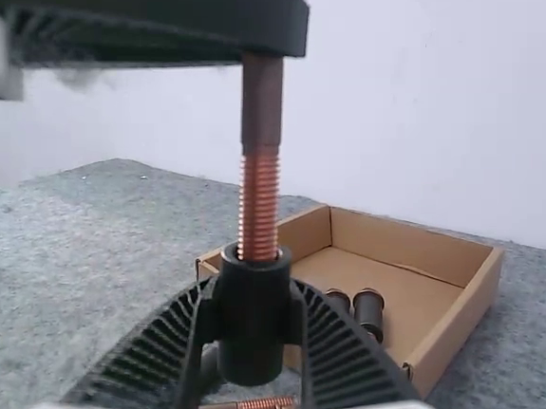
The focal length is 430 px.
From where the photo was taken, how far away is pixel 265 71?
3.77 inches

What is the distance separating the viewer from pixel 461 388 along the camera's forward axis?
223 mm

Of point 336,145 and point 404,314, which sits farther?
point 336,145

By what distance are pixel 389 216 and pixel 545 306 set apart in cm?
18.4

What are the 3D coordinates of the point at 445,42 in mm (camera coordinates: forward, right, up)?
(378, 153, 144)

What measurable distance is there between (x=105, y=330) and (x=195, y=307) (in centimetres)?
19.2

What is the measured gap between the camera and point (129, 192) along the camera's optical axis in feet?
1.748

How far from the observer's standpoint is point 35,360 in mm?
248

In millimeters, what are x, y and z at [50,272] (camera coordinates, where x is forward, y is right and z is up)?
(344, -176, -54)

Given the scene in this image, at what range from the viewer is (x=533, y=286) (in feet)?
1.041

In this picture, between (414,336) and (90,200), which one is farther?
(90,200)

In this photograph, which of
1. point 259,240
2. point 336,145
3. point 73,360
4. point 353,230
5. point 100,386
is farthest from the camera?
point 336,145

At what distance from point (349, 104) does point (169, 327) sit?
38.5 cm

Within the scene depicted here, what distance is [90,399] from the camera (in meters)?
0.078

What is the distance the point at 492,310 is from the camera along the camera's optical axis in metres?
0.287

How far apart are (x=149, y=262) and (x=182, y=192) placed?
18.2 cm

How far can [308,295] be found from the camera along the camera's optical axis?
0.120m

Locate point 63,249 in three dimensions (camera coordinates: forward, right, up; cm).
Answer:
(38.6, -18.7, -4.0)

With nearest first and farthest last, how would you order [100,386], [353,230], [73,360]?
[100,386], [73,360], [353,230]

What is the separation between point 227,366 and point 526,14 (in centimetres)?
36.5

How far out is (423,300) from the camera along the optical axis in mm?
300

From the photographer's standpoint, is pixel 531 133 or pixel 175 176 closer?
pixel 531 133

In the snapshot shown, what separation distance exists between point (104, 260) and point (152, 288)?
0.222 ft
